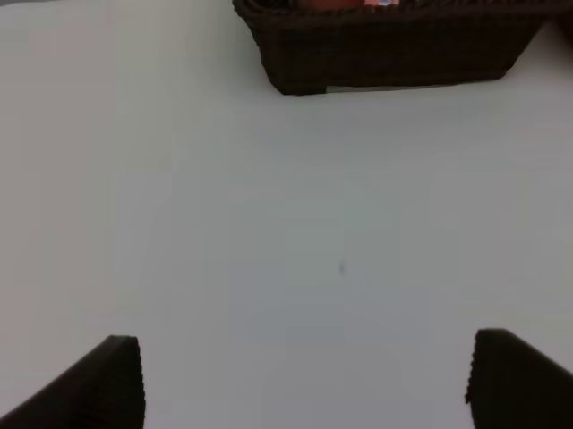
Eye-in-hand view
Is the dark basket seen at (x=385, y=49) positioned less than 740 millimeters from the arm's fingertips?
A) Yes B) No
=> A
